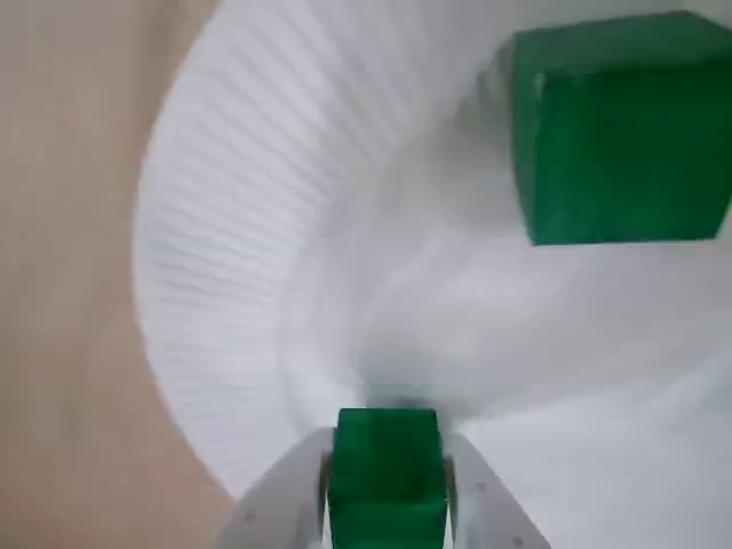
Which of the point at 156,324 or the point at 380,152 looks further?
the point at 156,324

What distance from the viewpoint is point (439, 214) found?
81 mm

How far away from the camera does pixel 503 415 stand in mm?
103

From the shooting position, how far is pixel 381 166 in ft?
0.25

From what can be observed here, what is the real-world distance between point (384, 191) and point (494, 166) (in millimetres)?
21

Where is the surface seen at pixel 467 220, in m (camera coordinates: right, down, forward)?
(0.027, -0.016, 0.080)

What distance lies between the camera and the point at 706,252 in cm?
7.3

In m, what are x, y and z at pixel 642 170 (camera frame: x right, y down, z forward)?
(0.037, -0.015, 0.048)

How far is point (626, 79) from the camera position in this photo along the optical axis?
4.1cm

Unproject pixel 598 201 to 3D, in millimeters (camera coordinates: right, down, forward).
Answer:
(34, -13, 51)

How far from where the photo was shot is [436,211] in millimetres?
80

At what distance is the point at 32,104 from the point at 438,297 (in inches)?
4.03

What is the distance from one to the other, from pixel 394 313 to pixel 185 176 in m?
0.06

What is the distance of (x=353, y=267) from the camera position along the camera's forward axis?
9.1 centimetres

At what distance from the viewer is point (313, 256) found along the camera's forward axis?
9.1 centimetres

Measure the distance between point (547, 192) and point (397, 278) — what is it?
0.04 m

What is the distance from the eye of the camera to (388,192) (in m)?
0.08

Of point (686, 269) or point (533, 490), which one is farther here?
point (533, 490)

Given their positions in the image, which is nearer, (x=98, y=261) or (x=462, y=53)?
(x=462, y=53)

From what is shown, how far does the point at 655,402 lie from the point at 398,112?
86 mm

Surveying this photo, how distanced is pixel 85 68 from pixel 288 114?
0.153 ft
